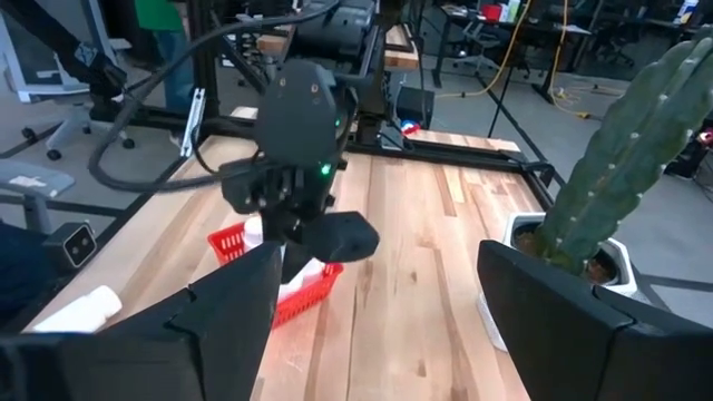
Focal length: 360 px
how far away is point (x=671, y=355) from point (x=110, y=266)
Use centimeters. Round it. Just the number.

57

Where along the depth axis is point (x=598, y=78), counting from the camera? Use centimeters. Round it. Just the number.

465

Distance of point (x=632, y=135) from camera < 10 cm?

Nope.

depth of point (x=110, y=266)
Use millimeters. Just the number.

482

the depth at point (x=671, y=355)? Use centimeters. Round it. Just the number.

5

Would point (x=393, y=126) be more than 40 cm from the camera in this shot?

Yep.

